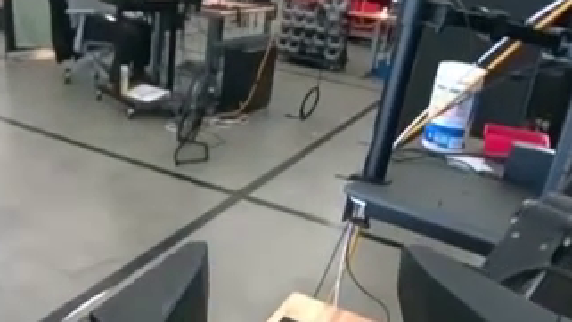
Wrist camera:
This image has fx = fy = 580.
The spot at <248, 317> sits 2.34 m from the camera.
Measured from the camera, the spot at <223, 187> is 3.46 m away.
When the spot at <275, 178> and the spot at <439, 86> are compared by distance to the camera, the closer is the spot at <439, 86>.
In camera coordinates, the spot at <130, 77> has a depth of 4.65 m.
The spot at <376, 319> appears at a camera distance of 2.44 m.
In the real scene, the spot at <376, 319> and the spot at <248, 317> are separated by 0.54 m, point to point.
